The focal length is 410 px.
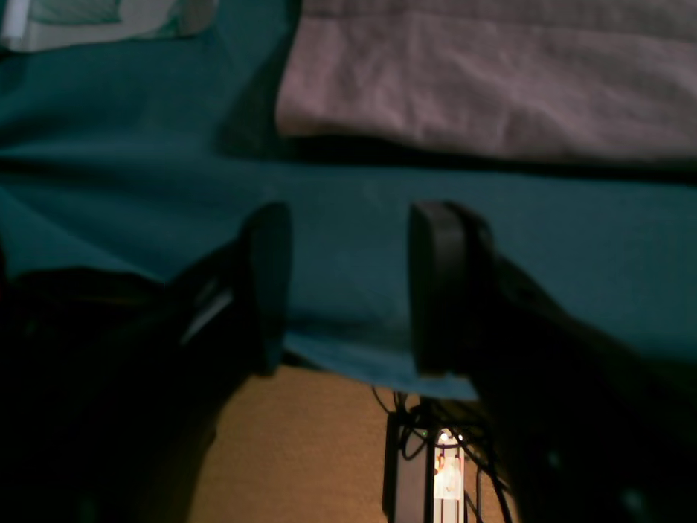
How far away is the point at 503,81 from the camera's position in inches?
7.03

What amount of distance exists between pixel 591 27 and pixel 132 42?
8.41 inches

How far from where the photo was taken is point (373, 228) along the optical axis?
172mm

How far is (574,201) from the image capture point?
0.553 ft

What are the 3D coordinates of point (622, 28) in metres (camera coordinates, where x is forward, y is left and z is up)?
(0.181, -0.126, 0.107)

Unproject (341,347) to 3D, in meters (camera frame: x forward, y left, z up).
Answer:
(0.165, 0.002, -0.035)

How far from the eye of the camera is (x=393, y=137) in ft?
0.581

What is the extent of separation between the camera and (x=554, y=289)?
0.533 feet

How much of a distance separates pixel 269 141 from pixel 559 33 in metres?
0.141

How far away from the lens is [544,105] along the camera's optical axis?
0.575ft

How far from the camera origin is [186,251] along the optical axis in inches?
6.87

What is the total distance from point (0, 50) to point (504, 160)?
0.243 m

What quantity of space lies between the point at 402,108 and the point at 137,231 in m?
0.127

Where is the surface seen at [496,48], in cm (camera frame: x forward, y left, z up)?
(18.2, -6.8, 9.7)

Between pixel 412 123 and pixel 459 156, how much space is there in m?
0.025

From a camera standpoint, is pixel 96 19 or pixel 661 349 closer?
pixel 661 349

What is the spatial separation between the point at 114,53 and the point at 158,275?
110 millimetres

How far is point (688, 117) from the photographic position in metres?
0.171

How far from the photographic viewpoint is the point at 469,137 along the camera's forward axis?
0.573 ft
